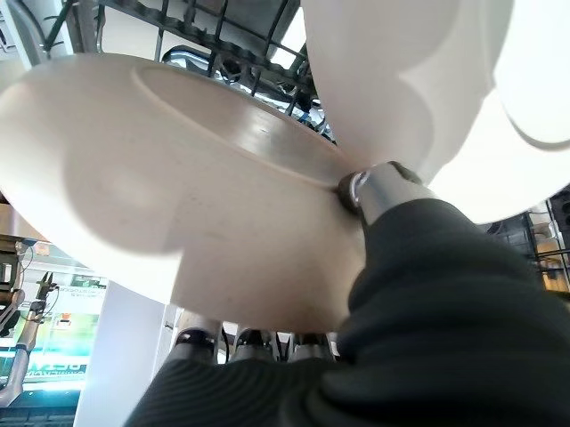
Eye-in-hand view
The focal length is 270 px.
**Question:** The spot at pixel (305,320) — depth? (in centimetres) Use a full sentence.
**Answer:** From the viewpoint of this photo, the spot at pixel (305,320) is 9.2 centimetres away.

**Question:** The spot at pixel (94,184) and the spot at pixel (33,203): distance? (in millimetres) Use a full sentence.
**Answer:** As the crow flies, the spot at pixel (94,184) to the spot at pixel (33,203) is 22 millimetres.

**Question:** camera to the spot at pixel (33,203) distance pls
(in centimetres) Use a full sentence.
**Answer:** From the viewpoint of this photo, the spot at pixel (33,203) is 8.3 centimetres away.

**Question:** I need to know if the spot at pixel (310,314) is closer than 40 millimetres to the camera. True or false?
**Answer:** False.

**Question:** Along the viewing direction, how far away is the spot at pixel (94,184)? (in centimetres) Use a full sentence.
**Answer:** The spot at pixel (94,184) has a depth from the camera of 8.0 centimetres.

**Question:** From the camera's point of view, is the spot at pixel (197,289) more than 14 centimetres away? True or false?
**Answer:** False.

